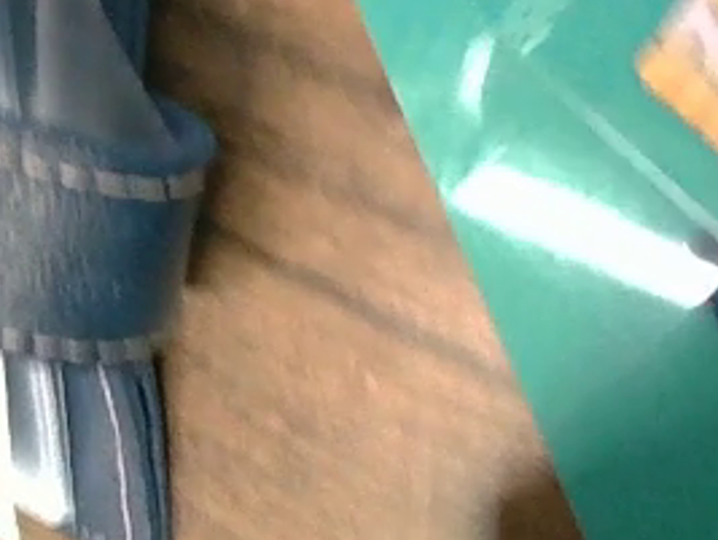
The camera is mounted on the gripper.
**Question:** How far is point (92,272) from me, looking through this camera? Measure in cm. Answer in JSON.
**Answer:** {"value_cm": 9.1}

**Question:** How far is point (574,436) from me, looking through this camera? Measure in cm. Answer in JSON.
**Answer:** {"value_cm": 8.4}

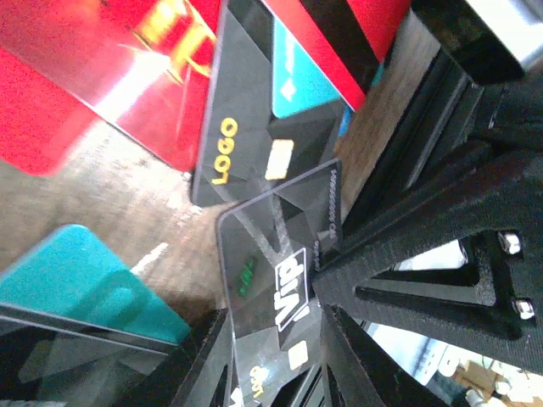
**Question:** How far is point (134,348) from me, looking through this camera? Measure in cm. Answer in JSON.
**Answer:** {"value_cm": 7.5}

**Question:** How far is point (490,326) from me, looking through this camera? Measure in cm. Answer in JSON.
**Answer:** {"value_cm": 10.5}

